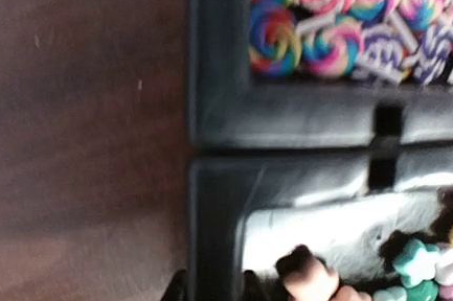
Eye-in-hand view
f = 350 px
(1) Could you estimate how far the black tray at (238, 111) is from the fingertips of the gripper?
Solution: 2.6 inches.
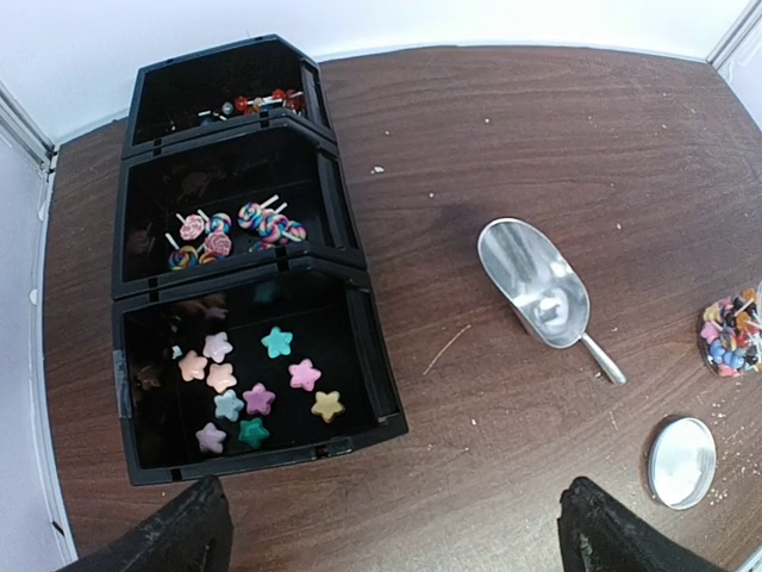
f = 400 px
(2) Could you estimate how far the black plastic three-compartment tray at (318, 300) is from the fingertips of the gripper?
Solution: 8.4 inches.
